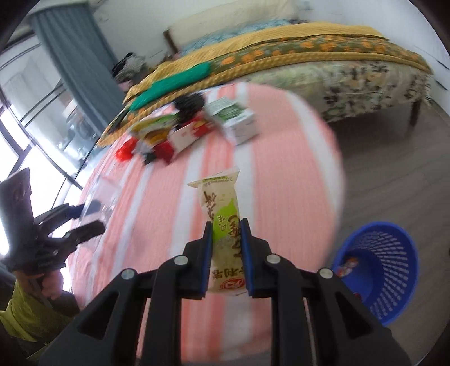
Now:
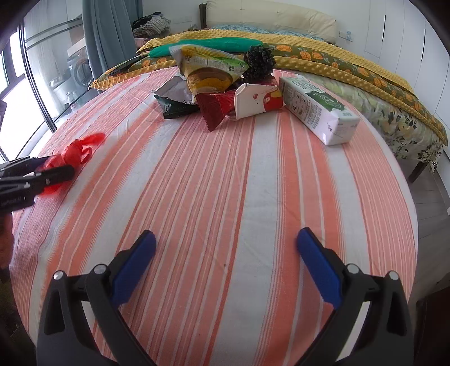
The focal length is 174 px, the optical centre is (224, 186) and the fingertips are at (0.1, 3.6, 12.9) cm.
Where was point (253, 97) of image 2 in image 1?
[182, 136]
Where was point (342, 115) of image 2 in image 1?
[234, 122]
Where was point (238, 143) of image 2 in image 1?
[180, 168]
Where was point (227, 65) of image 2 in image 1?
[161, 123]
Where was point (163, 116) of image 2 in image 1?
[144, 163]
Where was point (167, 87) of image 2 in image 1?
[139, 146]
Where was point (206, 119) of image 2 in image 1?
[162, 160]
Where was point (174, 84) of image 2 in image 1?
[141, 144]
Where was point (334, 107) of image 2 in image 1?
[232, 117]
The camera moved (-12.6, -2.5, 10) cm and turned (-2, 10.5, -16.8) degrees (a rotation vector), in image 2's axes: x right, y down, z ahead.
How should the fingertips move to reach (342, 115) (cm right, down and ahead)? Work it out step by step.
Match in image 1: (234, 122)
Lens distortion: too large to triangulate
Estimated depth ≈ 13.8 cm
Right of the camera ≈ 12.2 cm
Down from the camera ≈ -7.3 cm
Offset = (right, down, depth) - fingertips = (12.2, -7.3, 13.8) - (0.1, 3.6, 12.9) = (12.1, -10.9, 0.9) cm
If I closed now, would that point be between the fingertips? no
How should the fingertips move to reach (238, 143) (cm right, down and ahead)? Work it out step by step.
Match in image 1: (180, 168)
Lens distortion: small
Without the rotation = (180, 168) rotated by (2, -10.5, 16.8) degrees = (153, 143)
Parallax in x = 153 - 238 = -85 px
Pixels from centre = 153 - 224 = -71 px
Depth = (focal length × move right - pixels from centre × move ahead) / parallax = (174 × (-12.6) - (-71) × 10) / (-85) = (-2192.4 - (-710)) / (-85) = -1482.4 / (-85) = 17.4 cm
Right of the camera = (x - centre x) × depth / focal length = (238 - 224) × 17.4 / 174 = 1.4 cm
Down from the camera = (y - centre y) × depth / focal length = (143 - 186) × 17.4 / 174 = -4.3 cm
Offset = (right, down, depth) - fingertips = (1.4, -4.3, 17.4) - (0.1, 3.6, 12.9) = (1.3, -7.9, 4.5) cm
If I closed now, would that point be between the fingertips? no
